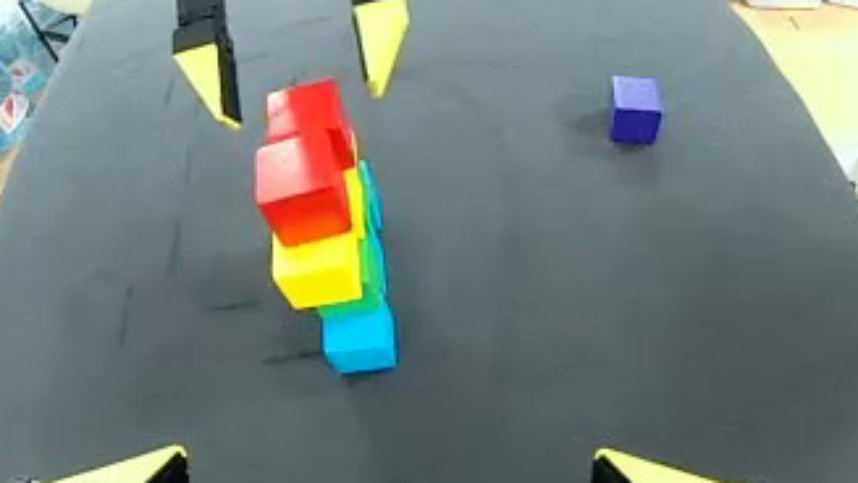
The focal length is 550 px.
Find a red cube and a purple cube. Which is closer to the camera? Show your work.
Red cube: at (300, 198), depth ≈ 20.1 cm
Purple cube: at (638, 111), depth ≈ 30.4 cm
Depths: 20.1 < 30.4
Answer: red cube
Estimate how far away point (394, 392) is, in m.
0.276
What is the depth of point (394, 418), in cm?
26.9
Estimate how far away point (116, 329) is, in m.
0.326
